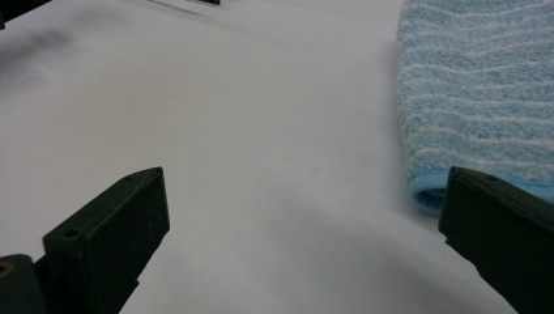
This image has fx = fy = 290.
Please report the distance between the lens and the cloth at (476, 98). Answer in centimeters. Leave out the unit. 14.5
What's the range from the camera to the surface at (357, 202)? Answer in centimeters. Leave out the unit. 14.5
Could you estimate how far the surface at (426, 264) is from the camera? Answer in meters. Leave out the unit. 0.120
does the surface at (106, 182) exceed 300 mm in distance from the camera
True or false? false
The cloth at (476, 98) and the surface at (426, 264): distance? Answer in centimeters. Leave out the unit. 8.9
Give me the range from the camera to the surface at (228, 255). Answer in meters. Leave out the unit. 0.142
